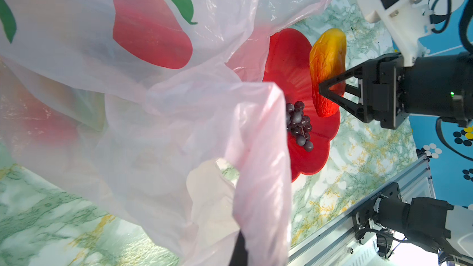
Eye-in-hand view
**Question:** Determine how far the end effector tips are from the red flower-shaped dish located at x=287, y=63.
[A] 192.9 cm [B] 32.2 cm [C] 106.2 cm [D] 58.5 cm
**Answer:** [B] 32.2 cm

